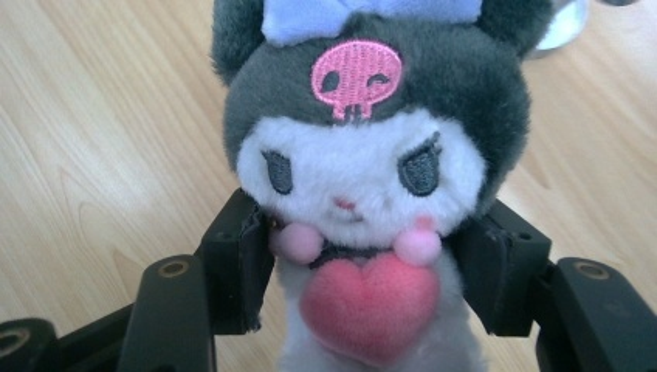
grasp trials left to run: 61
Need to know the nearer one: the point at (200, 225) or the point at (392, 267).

point at (392, 267)

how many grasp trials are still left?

There are 61 grasp trials left to run.

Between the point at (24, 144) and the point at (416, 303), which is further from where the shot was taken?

point at (24, 144)

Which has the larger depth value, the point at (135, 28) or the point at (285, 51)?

point at (135, 28)

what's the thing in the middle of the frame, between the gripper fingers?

a Kuromi-style stuffed toy

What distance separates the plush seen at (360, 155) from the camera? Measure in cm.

6.9

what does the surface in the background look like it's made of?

It looks like light wood or a wood-grain laminate.

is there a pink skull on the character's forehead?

yes, there is

